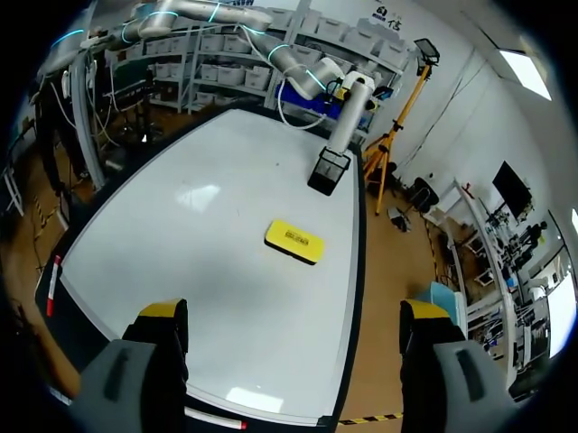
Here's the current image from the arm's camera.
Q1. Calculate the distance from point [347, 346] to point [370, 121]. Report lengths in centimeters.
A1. roughly 235.3cm

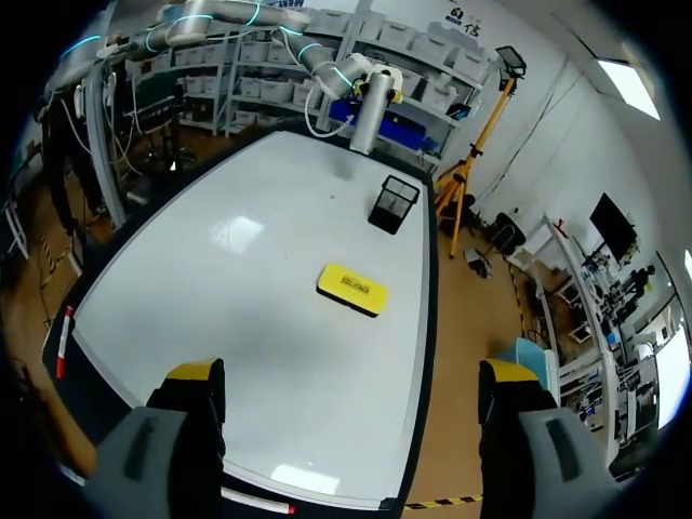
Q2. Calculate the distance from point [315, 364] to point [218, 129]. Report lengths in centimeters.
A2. roughly 295.1cm

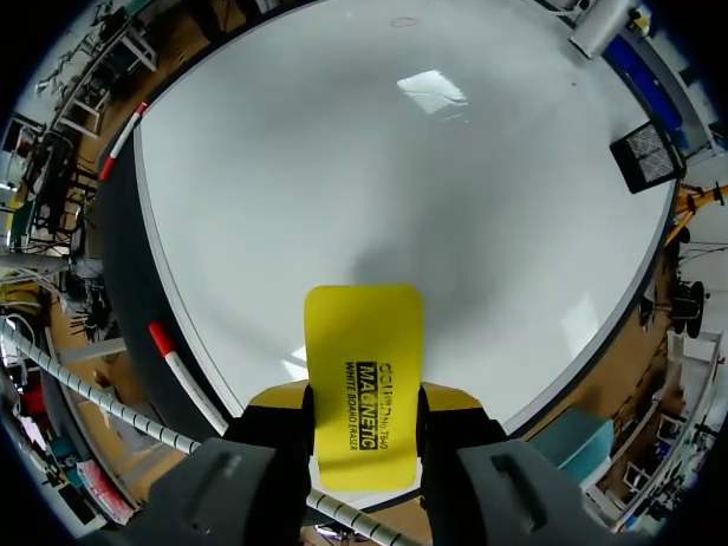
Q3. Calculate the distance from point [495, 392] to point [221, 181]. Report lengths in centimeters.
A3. roughly 29.8cm

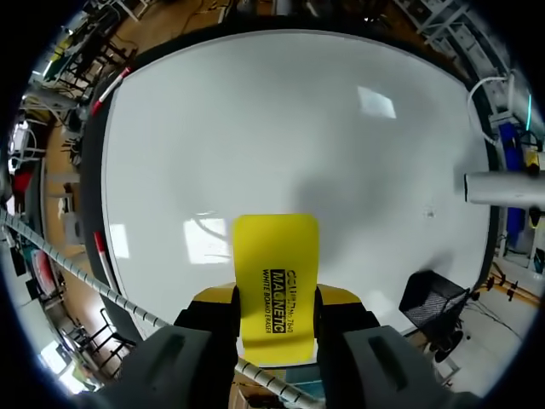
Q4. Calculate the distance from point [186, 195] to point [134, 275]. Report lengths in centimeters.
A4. roughly 18.3cm

